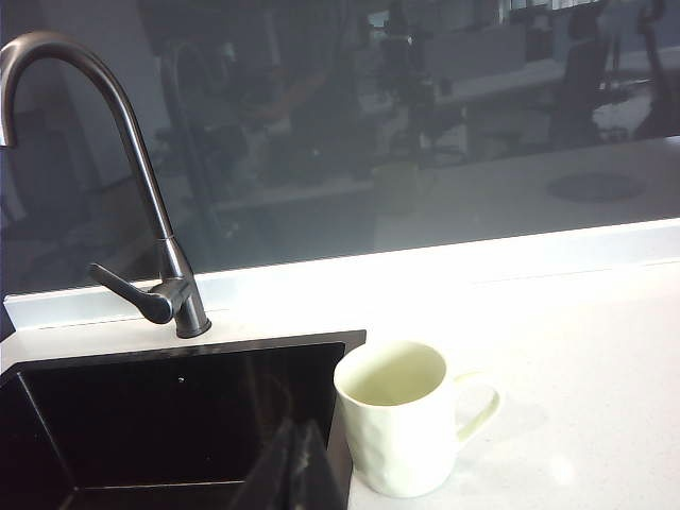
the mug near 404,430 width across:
5 inches
